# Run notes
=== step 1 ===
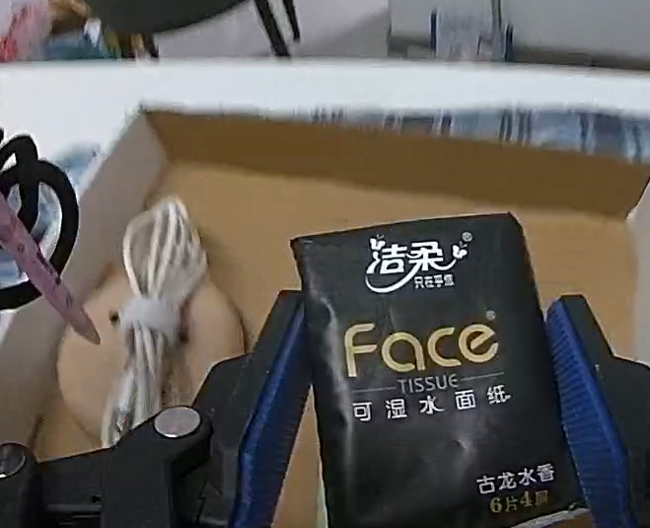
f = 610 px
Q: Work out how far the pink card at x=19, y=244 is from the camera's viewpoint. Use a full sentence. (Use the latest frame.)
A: The z-distance from the camera to the pink card at x=19, y=244 is 131mm.
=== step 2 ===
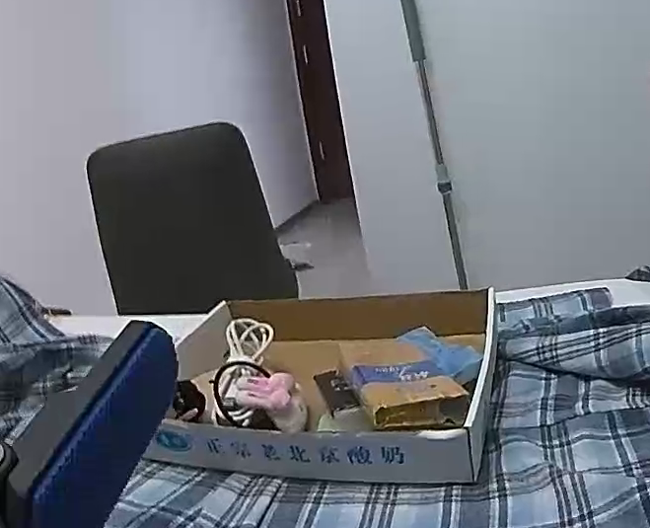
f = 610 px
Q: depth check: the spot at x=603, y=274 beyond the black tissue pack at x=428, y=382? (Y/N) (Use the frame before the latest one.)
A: Y
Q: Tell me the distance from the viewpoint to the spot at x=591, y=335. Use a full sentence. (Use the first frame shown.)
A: The photo places the spot at x=591, y=335 at a depth of 101mm.
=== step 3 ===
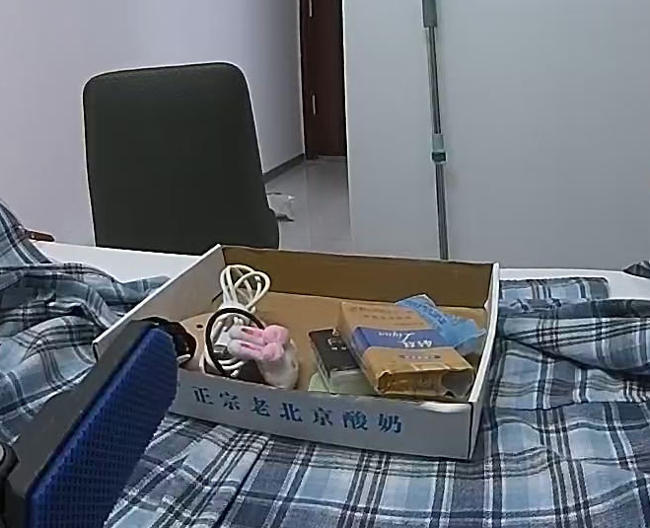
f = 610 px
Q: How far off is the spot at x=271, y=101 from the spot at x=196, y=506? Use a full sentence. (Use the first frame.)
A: The 3D distance between the spot at x=196, y=506 and the spot at x=271, y=101 comes to 291mm.
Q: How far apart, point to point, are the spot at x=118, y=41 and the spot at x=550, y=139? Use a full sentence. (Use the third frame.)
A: The segment joining the spot at x=118, y=41 and the spot at x=550, y=139 has a length of 1935mm.
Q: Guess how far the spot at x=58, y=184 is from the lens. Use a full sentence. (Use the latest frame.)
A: Measured from the camera, the spot at x=58, y=184 is 2247mm away.
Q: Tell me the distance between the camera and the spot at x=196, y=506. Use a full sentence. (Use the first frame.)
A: The depth at the spot at x=196, y=506 is 78mm.
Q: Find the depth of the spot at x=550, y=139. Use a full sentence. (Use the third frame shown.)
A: Along the camera's viewing axis, the spot at x=550, y=139 is 1383mm out.
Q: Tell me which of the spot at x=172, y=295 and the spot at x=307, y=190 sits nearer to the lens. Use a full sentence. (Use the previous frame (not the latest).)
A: Looking at the spot at x=172, y=295 and the spot at x=307, y=190, what sits nearer the lens is the spot at x=172, y=295.
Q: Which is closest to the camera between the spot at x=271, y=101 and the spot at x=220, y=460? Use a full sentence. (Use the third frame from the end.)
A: Out of the spot at x=271, y=101 and the spot at x=220, y=460, closest to the camera is the spot at x=220, y=460.
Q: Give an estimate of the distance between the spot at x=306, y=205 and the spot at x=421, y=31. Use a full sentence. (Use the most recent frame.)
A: A string stretched from the spot at x=306, y=205 to the spot at x=421, y=31 would measure 2152mm.
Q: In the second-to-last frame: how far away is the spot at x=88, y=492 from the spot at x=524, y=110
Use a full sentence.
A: The spot at x=524, y=110 and the spot at x=88, y=492 are 1454mm apart.
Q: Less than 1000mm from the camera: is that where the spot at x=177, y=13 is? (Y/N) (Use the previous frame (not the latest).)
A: N
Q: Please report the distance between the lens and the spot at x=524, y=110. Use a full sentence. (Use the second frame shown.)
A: The spot at x=524, y=110 sits 1380mm from the camera.
